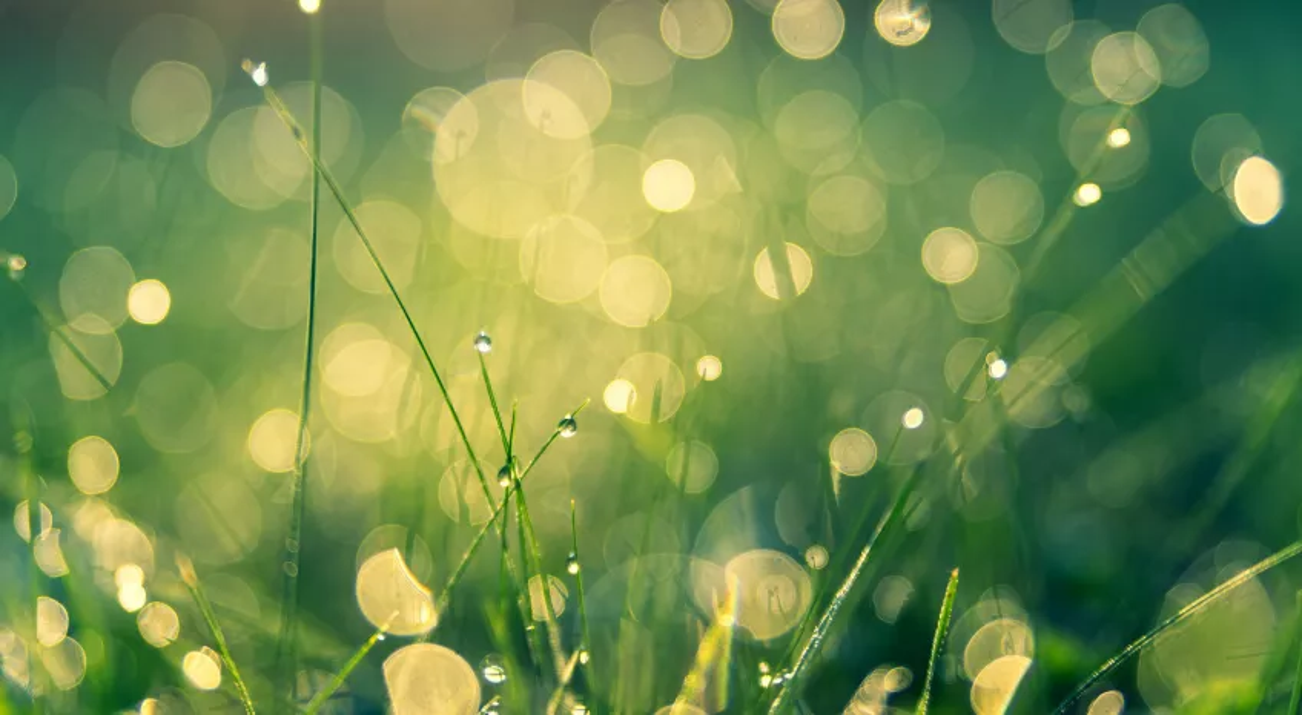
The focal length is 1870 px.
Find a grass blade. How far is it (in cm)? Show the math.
Position in the image: (303, 404)
Edge pixels: (284, 689), (317, 13)
Size in pixels = √((317 - 284)² + (689 - 13)²) = 677 px
True size ≈ 9.0 cm
Distance from the camera = focal length × true size / size in pixels = 1870 × 9.0 / 677 = 24.9 cm
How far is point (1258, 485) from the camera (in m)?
0.310
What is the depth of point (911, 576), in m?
0.284
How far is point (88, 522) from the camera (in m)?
0.294
